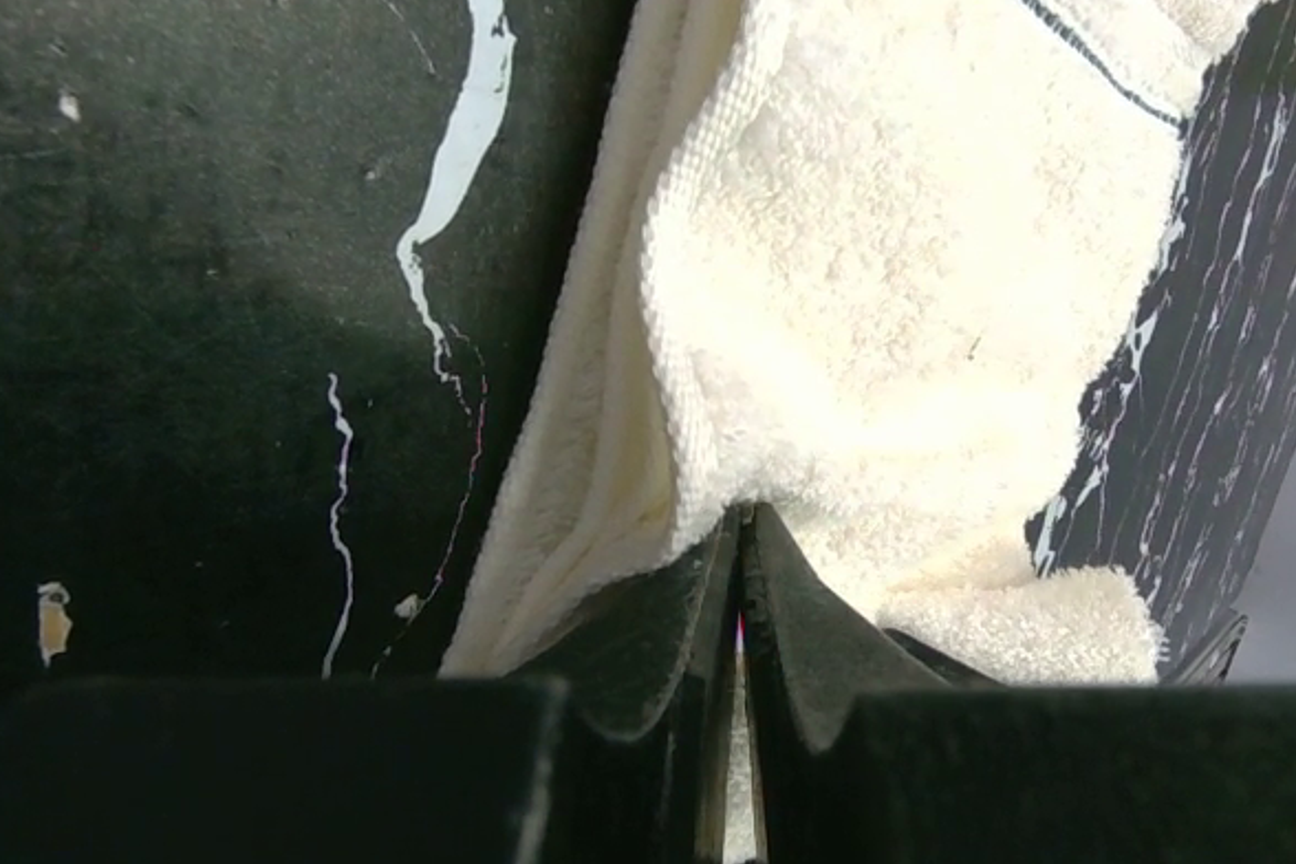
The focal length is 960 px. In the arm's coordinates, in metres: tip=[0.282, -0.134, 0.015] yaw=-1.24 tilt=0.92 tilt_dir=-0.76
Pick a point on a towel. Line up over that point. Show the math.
Towel: pixel (929, 40)
Where the gripper would land: (705, 507)
Gap right in the image ≈ 0.038 m
Gap up in the image ≈ 0.067 m
Image right, in the arm's axes = (cos(yaw), sin(yaw)) = (cos(-1.24), sin(-1.24)) = (0.325, -0.946)
Image up, in the arm's axes = (-sin(yaw), cos(yaw)) = (0.946, 0.325)
Move = gap right × image right + gap up × image up = 0.038 × (0.325, -0.946) + 0.067 × (0.946, 0.325) = (0.076, -0.014) m
Goal = tip + move = (0.282, -0.134) + (0.076, -0.014) = (0.358, -0.148) m
Distance to move = √(0.076² + (-0.014)²) = 0.077 m
Lined up already (within 0.02 m)? 0.077 ≥ 0.02, so no
